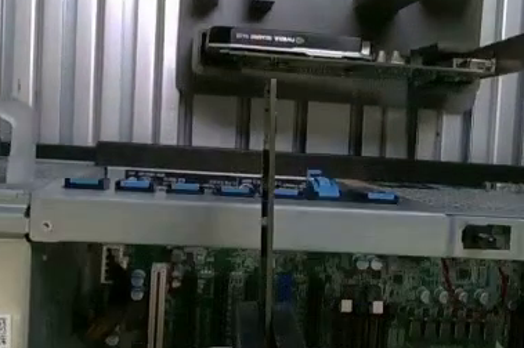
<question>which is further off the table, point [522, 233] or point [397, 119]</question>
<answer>It's point [522, 233].</answer>
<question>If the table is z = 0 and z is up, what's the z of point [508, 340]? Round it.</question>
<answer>It's 2 centimetres up.</answer>
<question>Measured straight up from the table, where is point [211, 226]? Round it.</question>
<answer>It's 17 centimetres up.</answer>
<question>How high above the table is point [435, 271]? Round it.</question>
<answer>It's 2 centimetres up.</answer>
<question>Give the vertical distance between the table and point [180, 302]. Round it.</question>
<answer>Its height is 2 centimetres.</answer>
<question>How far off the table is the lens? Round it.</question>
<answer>It's 37 centimetres up.</answer>
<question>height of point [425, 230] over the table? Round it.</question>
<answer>Its height is 17 centimetres.</answer>
